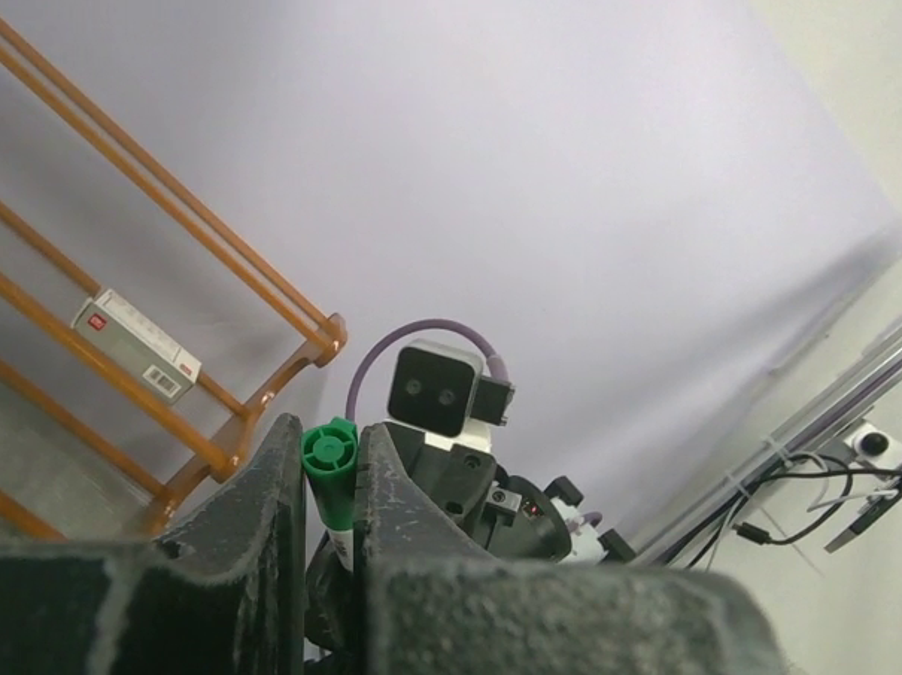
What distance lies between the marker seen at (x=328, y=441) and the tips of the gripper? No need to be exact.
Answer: approx. 0.02 m
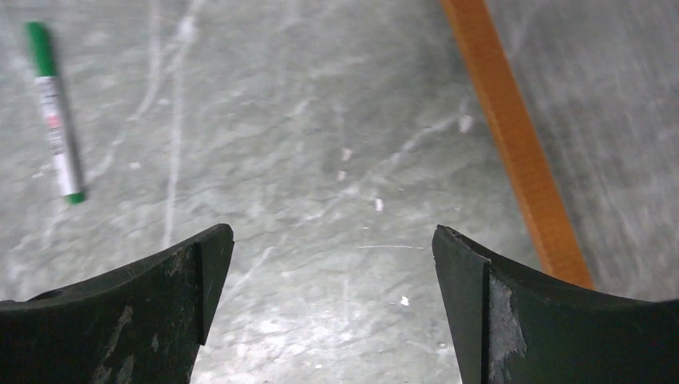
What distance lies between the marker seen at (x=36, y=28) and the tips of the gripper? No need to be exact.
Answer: approx. 0.30 m
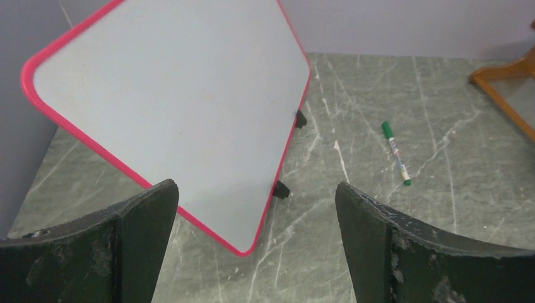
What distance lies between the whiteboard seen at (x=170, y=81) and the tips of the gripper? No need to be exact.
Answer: approx. 0.19 m
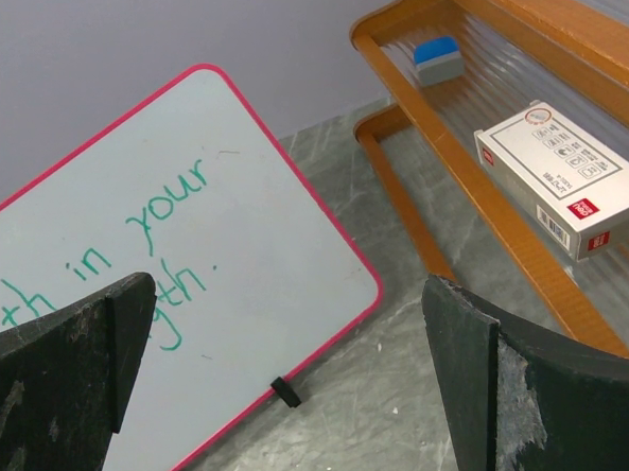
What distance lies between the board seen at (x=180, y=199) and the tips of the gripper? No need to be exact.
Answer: approx. 0.31 m
